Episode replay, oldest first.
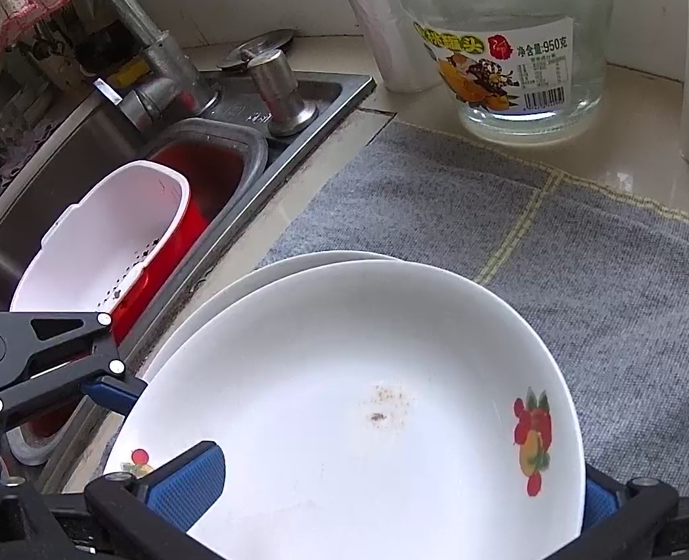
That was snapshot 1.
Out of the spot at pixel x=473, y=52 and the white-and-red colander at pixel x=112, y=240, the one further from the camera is the white-and-red colander at pixel x=112, y=240.
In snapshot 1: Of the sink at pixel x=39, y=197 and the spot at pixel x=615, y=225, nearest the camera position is the spot at pixel x=615, y=225.
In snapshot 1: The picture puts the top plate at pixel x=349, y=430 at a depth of 0.17 m.
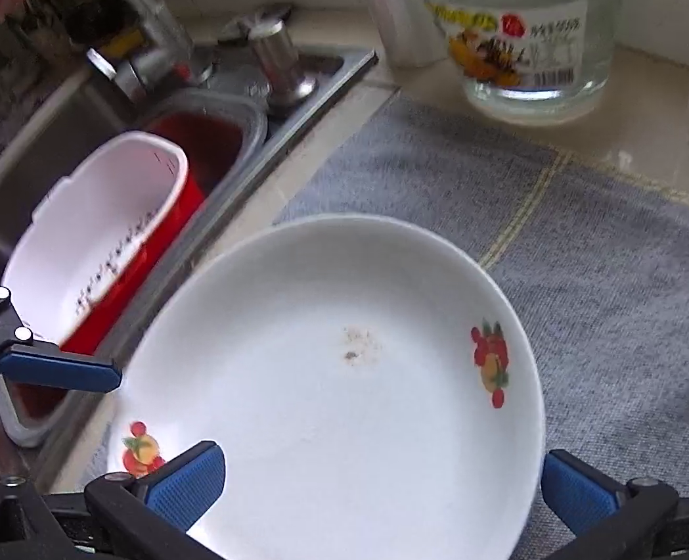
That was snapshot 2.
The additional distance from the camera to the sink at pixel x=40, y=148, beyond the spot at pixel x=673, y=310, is 0.51 m.
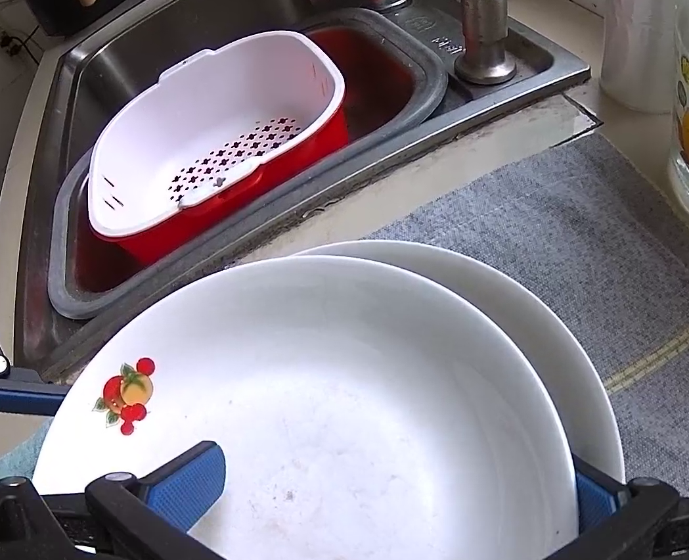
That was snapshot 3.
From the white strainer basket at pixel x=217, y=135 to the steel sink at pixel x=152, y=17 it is 0.39 m.
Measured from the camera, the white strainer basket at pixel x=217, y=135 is 0.45 m away.
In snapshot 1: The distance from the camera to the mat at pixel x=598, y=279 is 0.20 m.
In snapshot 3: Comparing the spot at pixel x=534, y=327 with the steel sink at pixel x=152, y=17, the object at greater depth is the steel sink at pixel x=152, y=17.
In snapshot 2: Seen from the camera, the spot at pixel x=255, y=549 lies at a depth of 0.17 m.
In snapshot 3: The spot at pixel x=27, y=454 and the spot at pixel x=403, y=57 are 0.37 m apart.
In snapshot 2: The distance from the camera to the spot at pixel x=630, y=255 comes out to 0.19 m.
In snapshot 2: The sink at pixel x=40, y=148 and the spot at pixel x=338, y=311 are 0.73 m apart.
